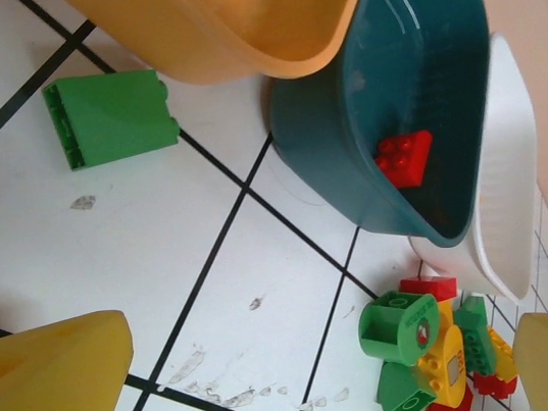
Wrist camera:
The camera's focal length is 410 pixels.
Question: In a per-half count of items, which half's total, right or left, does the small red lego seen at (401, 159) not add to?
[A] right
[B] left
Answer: [B]

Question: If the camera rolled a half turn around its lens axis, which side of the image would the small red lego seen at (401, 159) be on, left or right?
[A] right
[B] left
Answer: [B]

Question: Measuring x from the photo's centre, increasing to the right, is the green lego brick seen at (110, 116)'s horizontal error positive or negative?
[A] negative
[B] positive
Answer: [A]

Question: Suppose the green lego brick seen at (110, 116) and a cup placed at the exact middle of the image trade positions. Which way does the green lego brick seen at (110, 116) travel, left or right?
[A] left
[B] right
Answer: [B]

